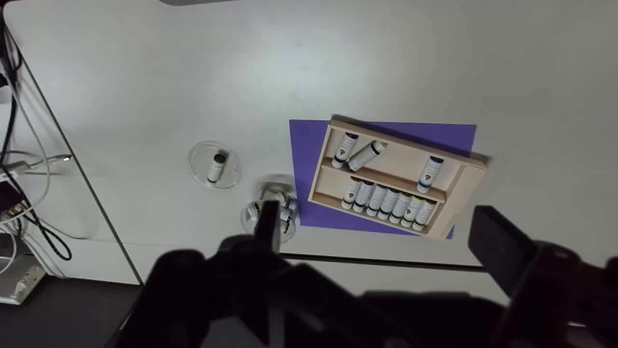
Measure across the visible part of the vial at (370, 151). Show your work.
Physical size ≈ 7.6 cm
Edge pixels: (349, 167), (382, 143)
Size in pixels = √((382 - 349)² + (167 - 143)²) = 41 px
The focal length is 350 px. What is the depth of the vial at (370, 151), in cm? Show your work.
Distance = focal length × physical size / size in pixels = 350 × 7.6 / 41 = 64.9 cm
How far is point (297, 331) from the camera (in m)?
0.101
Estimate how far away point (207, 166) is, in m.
0.762
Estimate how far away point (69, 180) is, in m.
0.863
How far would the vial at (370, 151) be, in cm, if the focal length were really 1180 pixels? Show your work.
Distance = focal length × physical size / size in pixels = 1180 × 7.6 / 41 = 218.7 cm
